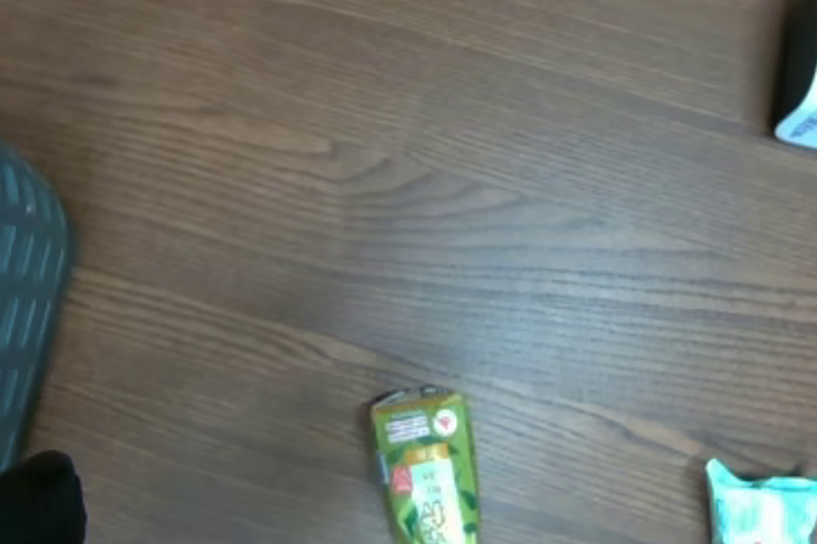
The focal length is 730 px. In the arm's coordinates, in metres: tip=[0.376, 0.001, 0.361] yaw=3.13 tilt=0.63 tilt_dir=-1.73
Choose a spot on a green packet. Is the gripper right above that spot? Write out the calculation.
Green packet: at (419, 415)
Where the gripper would land: (385, 389)
Gap right in the picture ≈ 0.018 m
Gap up in the picture ≈ -0.013 m
Picture right, in the arm's axes = (cos(yaw), sin(yaw)) = (cos(3.13), sin(3.13)) = (-1.000, 0.012)
Picture up, in the arm's axes = (-sin(yaw), cos(yaw)) = (-0.012, -1.000)
Move = gap right · picture right + gap up · picture up = 0.018 · (-1.000, 0.012) + (-0.013) · (-0.012, -1.000) = (-0.018, 0.013) m
Goal = tip + move = (0.376, 0.001) + (-0.018, 0.013) = (0.358, 0.014) m
Length of the move = √((-0.018)² + 0.013²) = 0.022 m
Lined up (within 0.02 m)? 0.022 ≥ 0.02, so no
